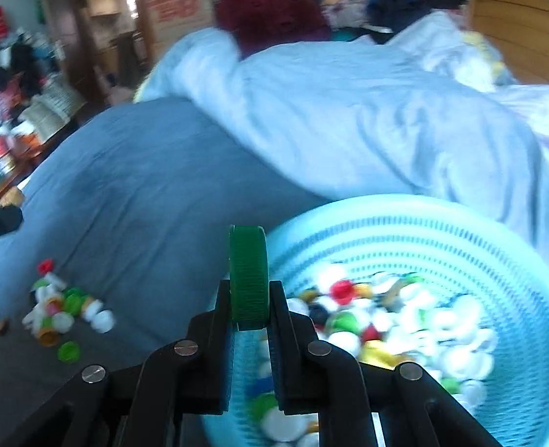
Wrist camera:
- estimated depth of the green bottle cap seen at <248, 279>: 10.4 centimeters
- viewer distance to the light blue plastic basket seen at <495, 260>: 27.6 centimeters
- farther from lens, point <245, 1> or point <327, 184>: point <245, 1>
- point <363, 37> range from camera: 122.9 centimeters
